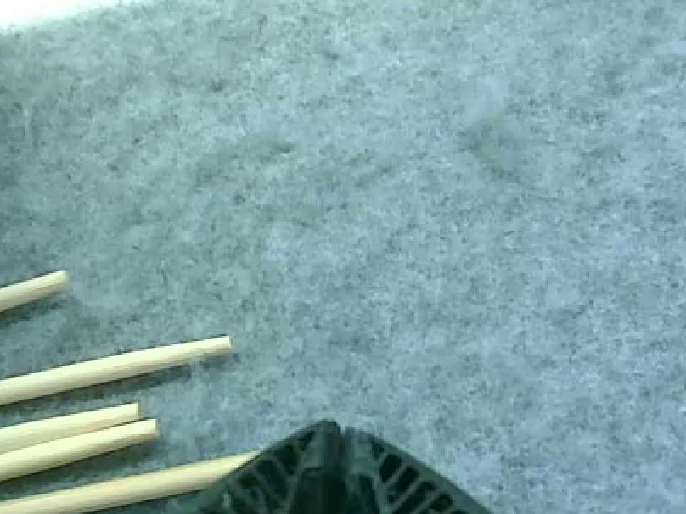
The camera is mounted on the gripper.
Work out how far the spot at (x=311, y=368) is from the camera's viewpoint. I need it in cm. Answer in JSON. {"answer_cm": 17.5}
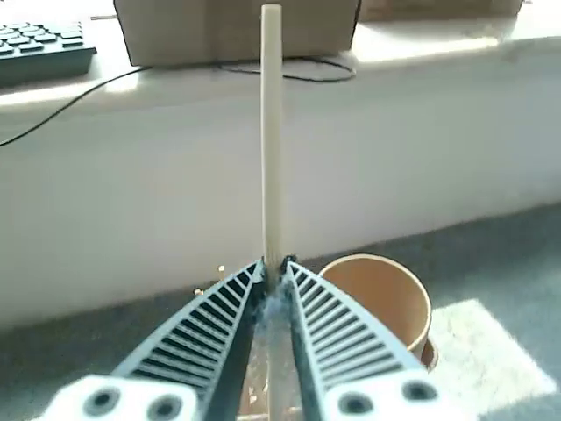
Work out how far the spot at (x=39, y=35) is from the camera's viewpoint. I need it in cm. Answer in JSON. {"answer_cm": 29.6}
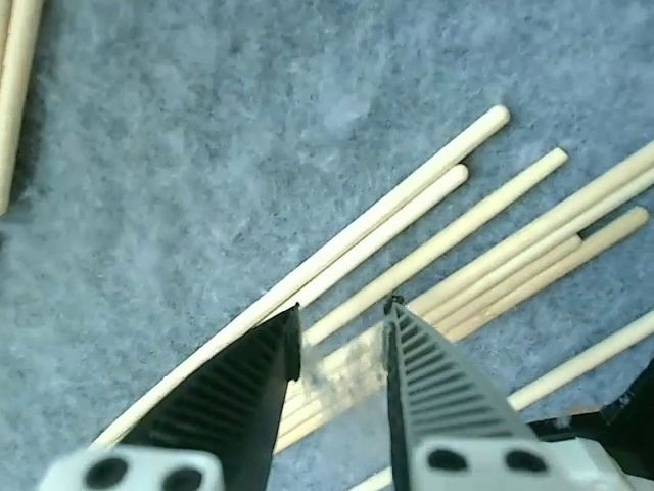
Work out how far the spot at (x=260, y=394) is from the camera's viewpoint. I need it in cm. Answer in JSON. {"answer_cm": 9.6}
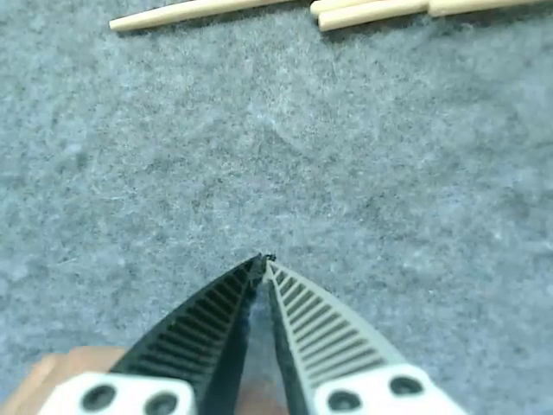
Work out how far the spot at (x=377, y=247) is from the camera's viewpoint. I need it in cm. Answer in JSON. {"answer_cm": 13.0}
